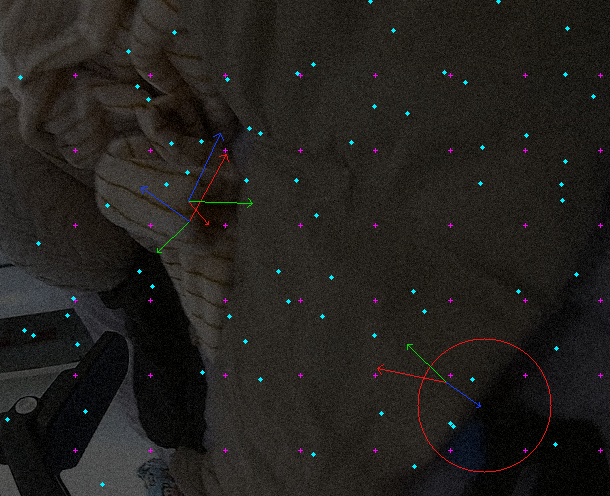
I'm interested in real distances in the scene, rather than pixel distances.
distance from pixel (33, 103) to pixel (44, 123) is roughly 2.8 centimetres
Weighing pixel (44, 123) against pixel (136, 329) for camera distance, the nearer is pixel (44, 123).
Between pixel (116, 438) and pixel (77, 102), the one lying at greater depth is pixel (116, 438).
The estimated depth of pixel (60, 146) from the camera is 26.6 centimetres.
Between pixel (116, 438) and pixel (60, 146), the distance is 256.1 centimetres.
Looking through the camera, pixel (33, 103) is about 22.9 centimetres away.
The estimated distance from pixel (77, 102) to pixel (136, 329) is 28.9 centimetres.
